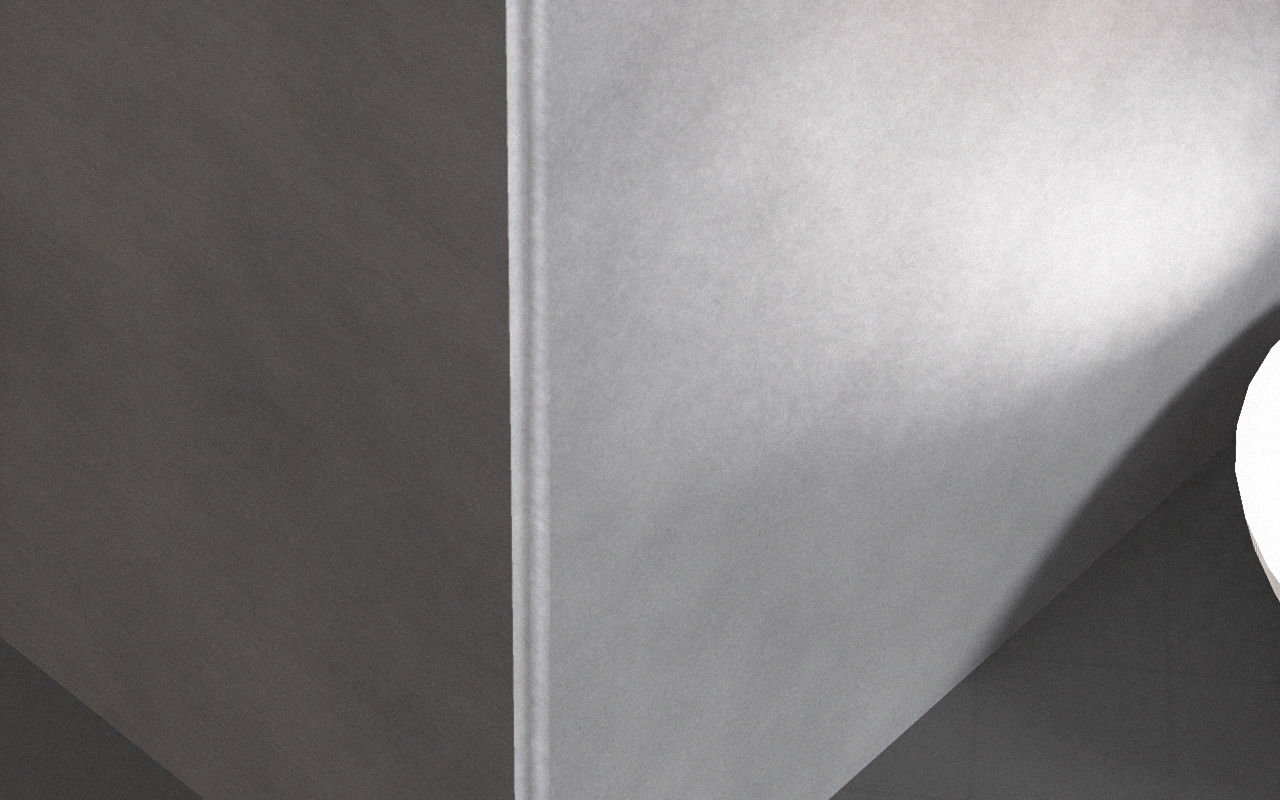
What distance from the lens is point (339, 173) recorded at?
16.18 inches

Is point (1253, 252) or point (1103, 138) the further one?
point (1253, 252)

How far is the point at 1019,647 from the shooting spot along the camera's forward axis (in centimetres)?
58.0

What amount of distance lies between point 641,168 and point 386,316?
0.148 feet

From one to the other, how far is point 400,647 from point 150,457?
57mm

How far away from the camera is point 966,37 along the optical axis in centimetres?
45.0

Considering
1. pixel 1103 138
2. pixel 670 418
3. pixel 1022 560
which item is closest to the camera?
pixel 670 418

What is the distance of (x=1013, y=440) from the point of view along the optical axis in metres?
0.537

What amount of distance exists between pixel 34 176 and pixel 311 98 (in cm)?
8.2

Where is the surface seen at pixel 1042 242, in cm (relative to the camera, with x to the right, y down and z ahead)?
(6.6, -2.6, 50.6)

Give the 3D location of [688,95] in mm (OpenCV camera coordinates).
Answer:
(6, -39, 399)

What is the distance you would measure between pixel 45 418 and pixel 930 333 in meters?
0.147

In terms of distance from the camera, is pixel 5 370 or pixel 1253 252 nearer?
pixel 5 370

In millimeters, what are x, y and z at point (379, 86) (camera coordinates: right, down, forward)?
(-33, -40, 394)

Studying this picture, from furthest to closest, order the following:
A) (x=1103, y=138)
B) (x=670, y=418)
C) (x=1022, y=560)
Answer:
(x=1022, y=560) > (x=1103, y=138) > (x=670, y=418)

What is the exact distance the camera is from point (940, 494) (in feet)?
1.720

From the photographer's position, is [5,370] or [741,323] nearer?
[741,323]

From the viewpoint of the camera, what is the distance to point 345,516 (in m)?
0.459

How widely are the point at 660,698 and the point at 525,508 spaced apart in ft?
0.210

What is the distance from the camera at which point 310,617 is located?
1.588 ft

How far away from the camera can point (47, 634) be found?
560 millimetres

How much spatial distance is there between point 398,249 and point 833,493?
108 mm

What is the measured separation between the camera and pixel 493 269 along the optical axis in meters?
0.397
